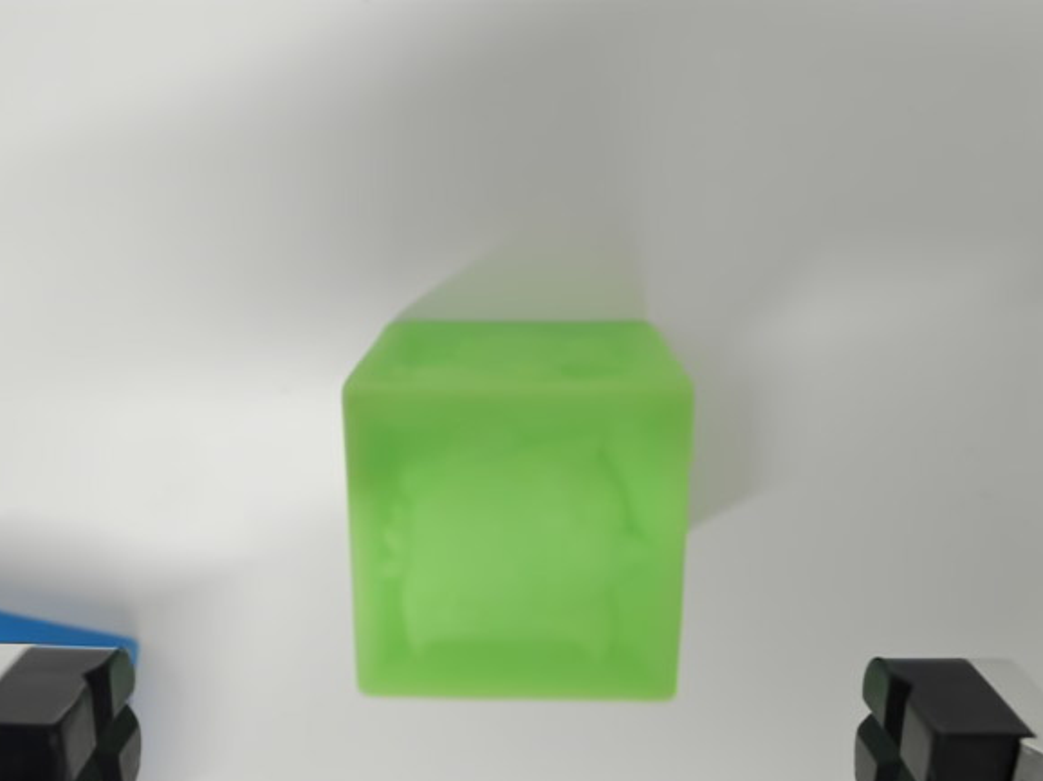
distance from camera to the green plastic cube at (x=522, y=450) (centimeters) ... 14
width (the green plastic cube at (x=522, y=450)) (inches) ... 2
